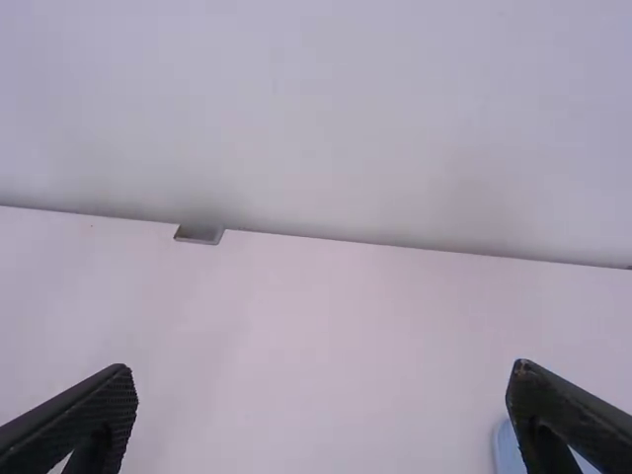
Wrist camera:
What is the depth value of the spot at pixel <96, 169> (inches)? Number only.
20.6
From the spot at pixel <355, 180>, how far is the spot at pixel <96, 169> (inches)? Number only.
13.9
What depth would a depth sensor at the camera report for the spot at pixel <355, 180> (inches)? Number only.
18.6
